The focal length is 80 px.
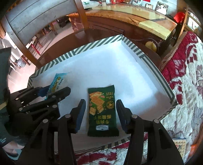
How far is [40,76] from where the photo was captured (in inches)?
7.87

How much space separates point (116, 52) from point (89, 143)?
0.733 feet

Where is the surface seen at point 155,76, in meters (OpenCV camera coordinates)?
(0.113, -0.013, 0.129)

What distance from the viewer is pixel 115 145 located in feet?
0.26

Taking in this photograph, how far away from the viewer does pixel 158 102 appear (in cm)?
12.2

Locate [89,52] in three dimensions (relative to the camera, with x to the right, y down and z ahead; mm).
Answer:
(-31, -85, 206)

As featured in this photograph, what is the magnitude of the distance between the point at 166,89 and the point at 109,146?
138mm

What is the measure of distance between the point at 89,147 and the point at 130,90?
0.444ft

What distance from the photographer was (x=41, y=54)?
43.25 inches

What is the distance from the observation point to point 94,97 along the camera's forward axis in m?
0.14

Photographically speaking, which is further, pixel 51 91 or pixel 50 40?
pixel 50 40

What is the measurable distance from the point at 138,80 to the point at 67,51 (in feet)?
0.85

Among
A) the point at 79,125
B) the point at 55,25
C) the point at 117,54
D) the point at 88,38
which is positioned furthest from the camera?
the point at 55,25

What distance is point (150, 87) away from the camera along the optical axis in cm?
14.1

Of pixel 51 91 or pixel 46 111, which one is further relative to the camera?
pixel 51 91

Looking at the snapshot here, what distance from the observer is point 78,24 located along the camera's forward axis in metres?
0.87

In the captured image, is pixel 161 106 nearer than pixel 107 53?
Yes

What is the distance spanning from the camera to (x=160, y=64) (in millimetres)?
168

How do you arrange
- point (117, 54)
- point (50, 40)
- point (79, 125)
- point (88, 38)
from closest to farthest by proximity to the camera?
1. point (79, 125)
2. point (117, 54)
3. point (88, 38)
4. point (50, 40)

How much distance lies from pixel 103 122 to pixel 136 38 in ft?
1.66

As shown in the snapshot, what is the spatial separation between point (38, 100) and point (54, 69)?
10.7 cm

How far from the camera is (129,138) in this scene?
88 mm

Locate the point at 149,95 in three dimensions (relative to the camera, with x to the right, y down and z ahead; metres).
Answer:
(0.098, 0.024, 0.134)
